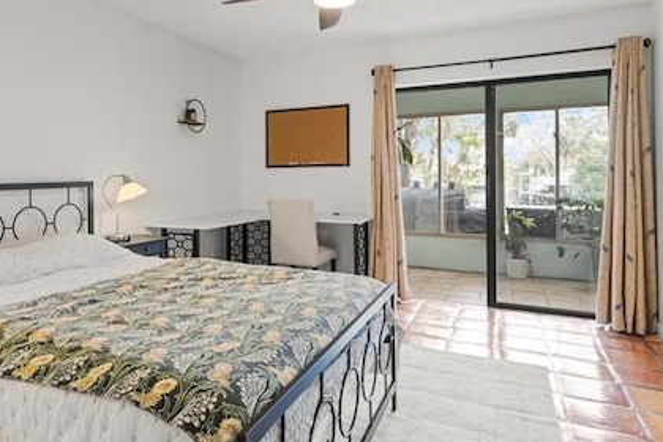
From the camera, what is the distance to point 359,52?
4.95 metres

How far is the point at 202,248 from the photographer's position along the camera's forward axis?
4.64 metres

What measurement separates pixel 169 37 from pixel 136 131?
3.37 feet

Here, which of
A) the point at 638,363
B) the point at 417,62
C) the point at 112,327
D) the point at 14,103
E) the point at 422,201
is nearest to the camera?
the point at 112,327

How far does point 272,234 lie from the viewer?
443cm

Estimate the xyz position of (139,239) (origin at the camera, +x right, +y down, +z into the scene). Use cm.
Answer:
(-149, 14, 355)

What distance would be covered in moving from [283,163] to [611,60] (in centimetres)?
312

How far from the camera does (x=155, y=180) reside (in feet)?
13.4

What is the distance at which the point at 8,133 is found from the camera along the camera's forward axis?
2716 millimetres

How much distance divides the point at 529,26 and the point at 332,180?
2310mm

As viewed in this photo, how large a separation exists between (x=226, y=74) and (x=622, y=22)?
3.66 meters

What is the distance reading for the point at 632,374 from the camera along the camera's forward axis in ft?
10.8

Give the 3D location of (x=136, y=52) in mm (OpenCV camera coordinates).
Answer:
(-1653, -1427, 3763)

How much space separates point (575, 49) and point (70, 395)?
4518mm

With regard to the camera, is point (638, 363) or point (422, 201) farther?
point (422, 201)

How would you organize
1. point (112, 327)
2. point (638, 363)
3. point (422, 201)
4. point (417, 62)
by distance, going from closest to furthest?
point (112, 327)
point (638, 363)
point (417, 62)
point (422, 201)

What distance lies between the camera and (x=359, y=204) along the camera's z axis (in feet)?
16.8

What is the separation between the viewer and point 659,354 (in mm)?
3686

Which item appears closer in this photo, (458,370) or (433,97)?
(458,370)

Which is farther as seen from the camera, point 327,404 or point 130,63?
point 130,63

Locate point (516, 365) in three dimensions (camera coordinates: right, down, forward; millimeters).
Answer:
(1166, 917, 3376)

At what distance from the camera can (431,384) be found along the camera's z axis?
3.03 meters

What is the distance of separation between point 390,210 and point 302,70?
1.85 meters
